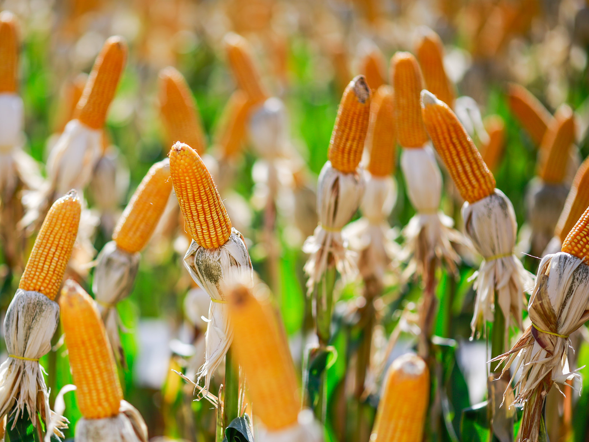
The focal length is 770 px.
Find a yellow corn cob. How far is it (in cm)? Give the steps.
Pixel: (263, 355)
Endpoints: (244, 285), (283, 427)
Size in the image = √((283 - 244)² + (427 - 285)²) = 147 px
True size ≈ 12.7 cm
Distance = focal length · true size / size in the image = 770 · 12.7 / 147 = 66.5 cm
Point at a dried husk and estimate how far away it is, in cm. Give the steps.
Pixel: (214, 285)
Endpoints: (205, 389), (233, 228)
Size in the image = √((233 - 205)² + (389 - 228)²) = 163 px
True size ≈ 17.8 cm
Distance = focal length · true size / size in the image = 770 · 17.8 / 163 = 84.1 cm
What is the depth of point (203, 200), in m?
0.808
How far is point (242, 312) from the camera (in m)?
0.647
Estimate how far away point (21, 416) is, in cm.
87.1
